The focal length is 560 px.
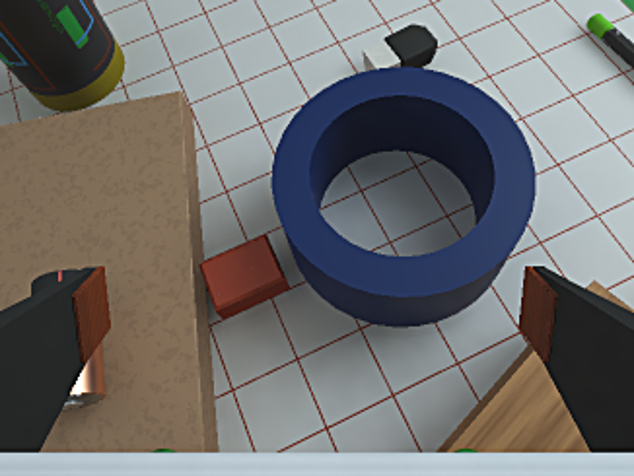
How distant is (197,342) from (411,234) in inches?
4.37

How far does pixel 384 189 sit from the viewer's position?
0.28 meters

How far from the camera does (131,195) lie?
26.6cm

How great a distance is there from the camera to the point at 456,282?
210 mm

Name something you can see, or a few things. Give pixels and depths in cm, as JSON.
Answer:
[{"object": "block", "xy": [244, 276], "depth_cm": 25.2}, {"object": "box", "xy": [76, 218], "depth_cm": 26.4}, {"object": "plug", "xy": [403, 49], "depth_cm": 29.5}]

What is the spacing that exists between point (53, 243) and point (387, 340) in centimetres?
16.0

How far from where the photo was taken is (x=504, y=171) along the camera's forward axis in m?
0.23

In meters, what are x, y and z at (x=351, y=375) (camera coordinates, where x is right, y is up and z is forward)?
(0.015, -0.060, 0.249)

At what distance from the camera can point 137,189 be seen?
0.27 metres

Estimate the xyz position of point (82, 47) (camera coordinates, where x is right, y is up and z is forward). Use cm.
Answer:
(-12.3, 10.0, 28.6)

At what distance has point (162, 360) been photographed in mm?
235

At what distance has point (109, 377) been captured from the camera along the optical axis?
234 mm

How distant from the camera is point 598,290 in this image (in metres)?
0.20
